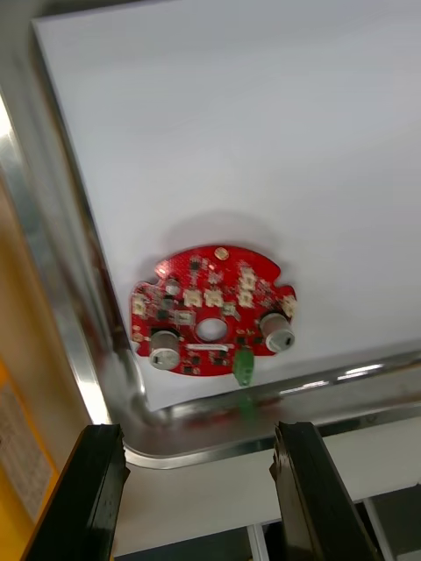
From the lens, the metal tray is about 17.7 cm away.
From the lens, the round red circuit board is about 18.2 cm away.
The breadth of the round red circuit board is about 8.7 cm.
